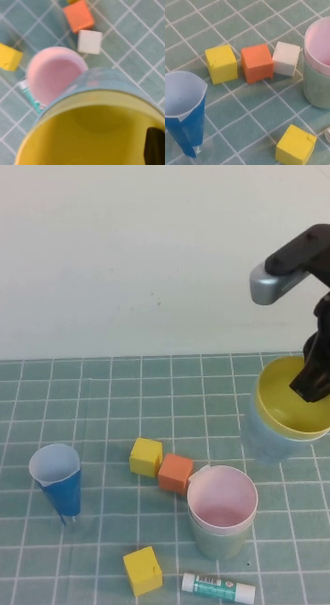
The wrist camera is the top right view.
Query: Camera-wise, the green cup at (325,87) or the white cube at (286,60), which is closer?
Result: the green cup
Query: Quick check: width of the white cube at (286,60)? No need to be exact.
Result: 3cm
